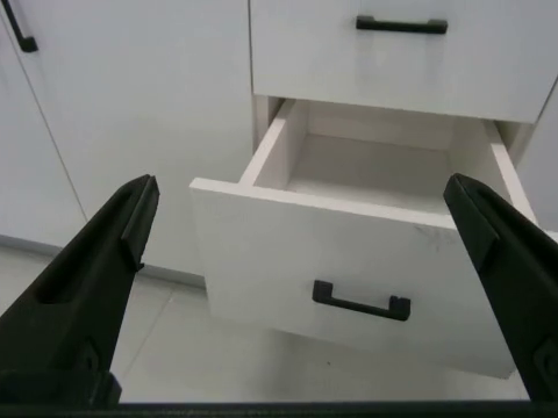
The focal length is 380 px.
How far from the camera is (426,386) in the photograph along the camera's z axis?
0.738 metres

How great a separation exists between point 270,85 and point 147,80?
189 millimetres

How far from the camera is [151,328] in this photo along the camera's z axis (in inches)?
32.58

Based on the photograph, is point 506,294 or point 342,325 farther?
point 342,325

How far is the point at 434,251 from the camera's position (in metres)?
0.349

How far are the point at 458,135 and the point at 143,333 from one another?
74.3 cm

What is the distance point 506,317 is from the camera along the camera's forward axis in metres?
0.101

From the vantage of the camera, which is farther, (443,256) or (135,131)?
(135,131)

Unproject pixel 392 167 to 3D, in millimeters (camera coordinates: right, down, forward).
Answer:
(205, -74, 697)

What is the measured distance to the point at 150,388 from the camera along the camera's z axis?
2.429 ft

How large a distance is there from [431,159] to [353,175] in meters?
0.156

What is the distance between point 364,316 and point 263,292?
117mm

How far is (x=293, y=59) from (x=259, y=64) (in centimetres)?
4.7

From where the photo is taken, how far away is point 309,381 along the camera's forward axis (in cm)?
74.6

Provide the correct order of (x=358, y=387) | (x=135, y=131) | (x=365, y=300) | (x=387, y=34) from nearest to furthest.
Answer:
1. (x=365, y=300)
2. (x=387, y=34)
3. (x=135, y=131)
4. (x=358, y=387)

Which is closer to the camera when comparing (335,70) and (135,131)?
(335,70)

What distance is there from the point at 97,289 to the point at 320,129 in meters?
0.701

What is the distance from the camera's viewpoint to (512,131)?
516 mm

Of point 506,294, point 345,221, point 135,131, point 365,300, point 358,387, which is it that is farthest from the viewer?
point 358,387

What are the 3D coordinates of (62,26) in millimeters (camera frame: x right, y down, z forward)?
(-312, -263, 549)

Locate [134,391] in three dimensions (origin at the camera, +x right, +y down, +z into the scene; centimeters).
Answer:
(-28.4, 35.9, 73.5)

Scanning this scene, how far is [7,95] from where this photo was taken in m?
0.649

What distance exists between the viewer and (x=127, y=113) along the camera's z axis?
0.611 metres
